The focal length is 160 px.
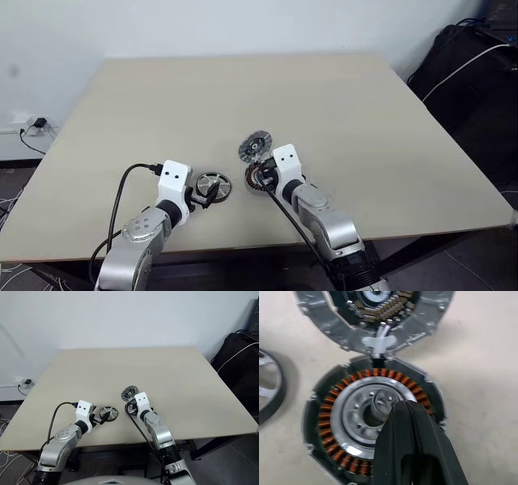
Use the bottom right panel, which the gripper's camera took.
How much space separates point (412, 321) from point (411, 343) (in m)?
0.016

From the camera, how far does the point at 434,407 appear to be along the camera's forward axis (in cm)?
11.2

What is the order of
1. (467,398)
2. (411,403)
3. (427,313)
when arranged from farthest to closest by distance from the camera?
(467,398), (427,313), (411,403)

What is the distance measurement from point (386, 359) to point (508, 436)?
0.112 m

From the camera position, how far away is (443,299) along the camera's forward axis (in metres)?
0.101

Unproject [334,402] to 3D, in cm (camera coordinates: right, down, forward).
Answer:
(-3.8, 1.1, 11.4)

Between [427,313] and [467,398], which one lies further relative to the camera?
[467,398]

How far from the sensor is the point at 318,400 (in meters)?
0.115

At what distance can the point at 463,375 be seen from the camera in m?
0.150

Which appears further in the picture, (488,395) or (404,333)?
(488,395)

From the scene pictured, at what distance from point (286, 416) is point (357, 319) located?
0.322 feet

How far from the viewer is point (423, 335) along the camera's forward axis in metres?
0.118

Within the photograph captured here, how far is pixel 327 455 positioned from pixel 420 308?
111mm

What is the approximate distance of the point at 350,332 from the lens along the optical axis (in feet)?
0.372

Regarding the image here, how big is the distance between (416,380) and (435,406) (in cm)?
2.5

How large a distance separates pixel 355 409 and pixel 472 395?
10.0 centimetres

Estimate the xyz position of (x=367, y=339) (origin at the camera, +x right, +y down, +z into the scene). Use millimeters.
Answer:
(-15, -36, 117)

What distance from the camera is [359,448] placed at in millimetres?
98

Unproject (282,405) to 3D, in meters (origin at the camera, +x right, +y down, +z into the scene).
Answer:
(-0.091, 0.015, 0.137)

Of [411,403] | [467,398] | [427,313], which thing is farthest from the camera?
[467,398]

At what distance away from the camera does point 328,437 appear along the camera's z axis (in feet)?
0.340

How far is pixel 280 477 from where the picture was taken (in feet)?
0.358

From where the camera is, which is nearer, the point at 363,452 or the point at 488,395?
the point at 363,452
